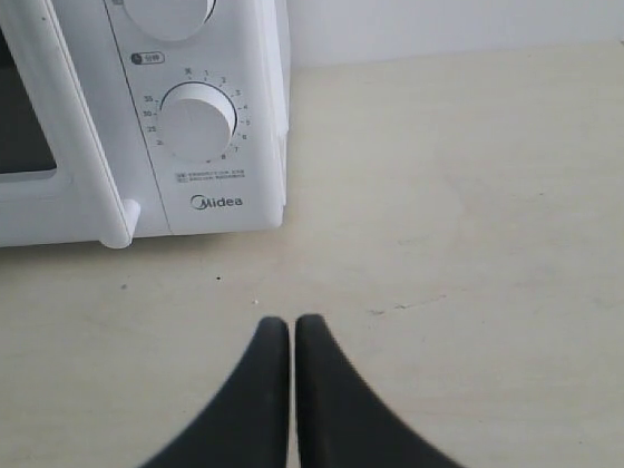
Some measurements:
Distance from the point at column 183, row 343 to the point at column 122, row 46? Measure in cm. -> Around 18.2 centimeters, point to point.
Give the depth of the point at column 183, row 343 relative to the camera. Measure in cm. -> Its depth is about 34.7 centimeters.
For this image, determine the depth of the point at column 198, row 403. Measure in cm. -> I'd estimate 31.3 centimeters.
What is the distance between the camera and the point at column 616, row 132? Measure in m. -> Depth: 0.509 meters.
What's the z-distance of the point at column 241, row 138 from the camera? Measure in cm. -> Estimated at 34.4 centimeters.
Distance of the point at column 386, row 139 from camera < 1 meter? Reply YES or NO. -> YES
